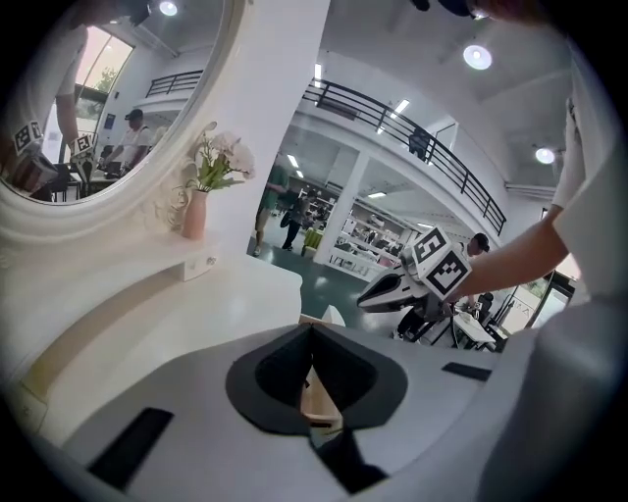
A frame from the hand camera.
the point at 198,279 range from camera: 13.3 inches
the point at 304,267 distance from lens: 109.1 inches
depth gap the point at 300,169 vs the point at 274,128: 125.8 inches
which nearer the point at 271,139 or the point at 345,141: the point at 271,139
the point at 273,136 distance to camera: 28.7 inches
